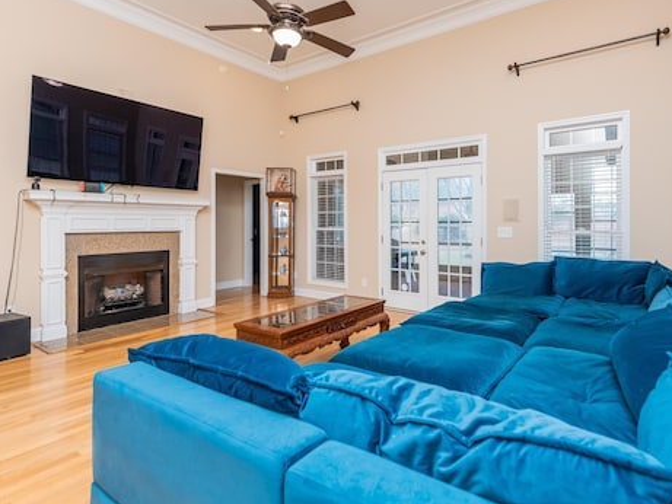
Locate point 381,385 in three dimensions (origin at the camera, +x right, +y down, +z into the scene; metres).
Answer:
(0.12, 0.33, 1.01)

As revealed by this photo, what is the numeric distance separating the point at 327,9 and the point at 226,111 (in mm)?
3431

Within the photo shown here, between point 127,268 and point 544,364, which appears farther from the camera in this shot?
point 127,268

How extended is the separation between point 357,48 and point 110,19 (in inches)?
123

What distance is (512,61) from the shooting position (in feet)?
14.8

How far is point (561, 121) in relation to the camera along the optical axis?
4.18 metres

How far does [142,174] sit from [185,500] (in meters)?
4.94

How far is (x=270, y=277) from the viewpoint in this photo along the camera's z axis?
276 inches

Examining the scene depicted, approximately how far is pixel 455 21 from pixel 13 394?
5.80 metres

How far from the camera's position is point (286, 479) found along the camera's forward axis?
0.86m

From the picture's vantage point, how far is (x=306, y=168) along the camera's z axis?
22.2 feet

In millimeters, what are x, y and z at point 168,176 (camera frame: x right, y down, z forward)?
(-2154, -1000, 5599)

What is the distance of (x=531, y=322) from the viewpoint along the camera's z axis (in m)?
2.86

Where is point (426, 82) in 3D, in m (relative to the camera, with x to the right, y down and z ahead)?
(1.25, -2.31, 5.30)

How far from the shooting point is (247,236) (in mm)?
8223

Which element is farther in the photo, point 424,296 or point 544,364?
point 424,296

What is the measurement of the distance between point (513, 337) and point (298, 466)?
206 cm

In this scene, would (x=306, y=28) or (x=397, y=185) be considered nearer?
(x=306, y=28)

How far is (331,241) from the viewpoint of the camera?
21.9ft

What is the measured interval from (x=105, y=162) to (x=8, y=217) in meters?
1.07

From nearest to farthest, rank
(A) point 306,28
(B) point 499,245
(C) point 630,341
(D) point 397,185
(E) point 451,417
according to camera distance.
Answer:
1. (E) point 451,417
2. (C) point 630,341
3. (A) point 306,28
4. (B) point 499,245
5. (D) point 397,185

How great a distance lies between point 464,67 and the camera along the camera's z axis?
4.94 metres

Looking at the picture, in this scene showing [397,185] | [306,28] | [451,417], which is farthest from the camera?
[397,185]
